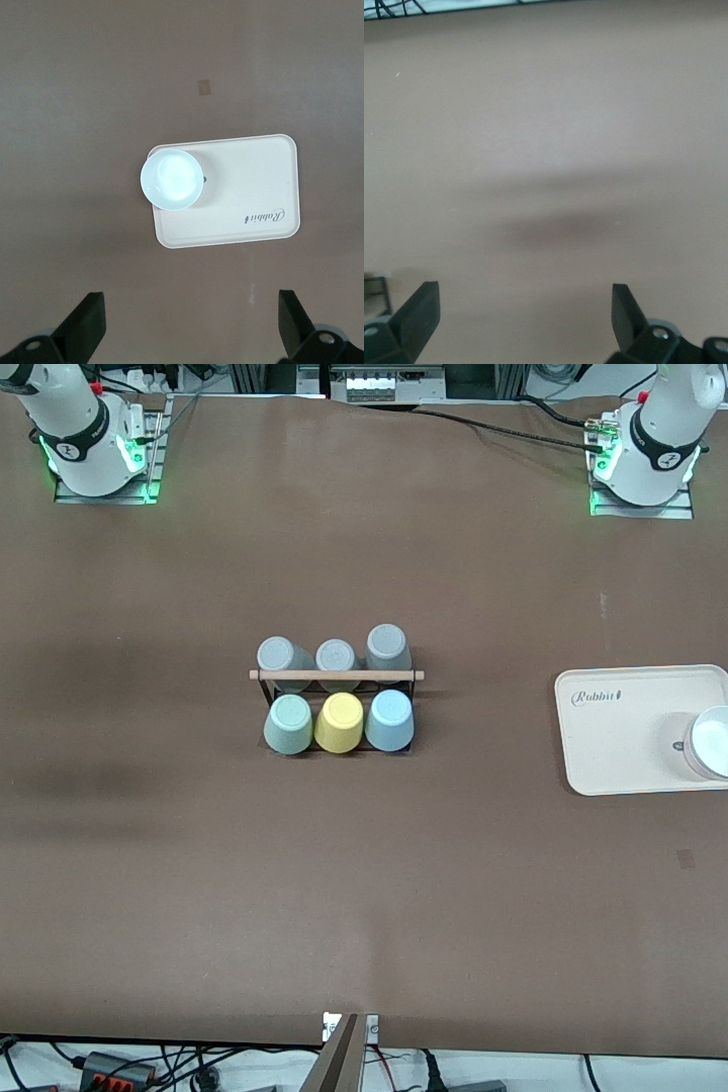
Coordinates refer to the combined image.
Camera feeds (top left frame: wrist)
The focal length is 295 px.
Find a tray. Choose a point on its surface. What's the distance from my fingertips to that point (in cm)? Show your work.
Where the fingertips would meet: at (193, 296), depth ≈ 16.4 cm
Tray: at (263, 183), depth ≈ 61.3 cm
Forward = object depth - fingertip depth = 61.3 - 16.4 = 44.9 cm
Right of the fingertips ≈ 11.8 cm
Down from the fingertips ≈ -6.7 cm
Distance = √(forward² + right² + down²) = √(44.9² + 11.8² + (-6.7)²) = 46.9 cm
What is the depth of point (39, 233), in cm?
62.5
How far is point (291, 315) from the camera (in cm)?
12.3
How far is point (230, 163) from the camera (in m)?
0.606
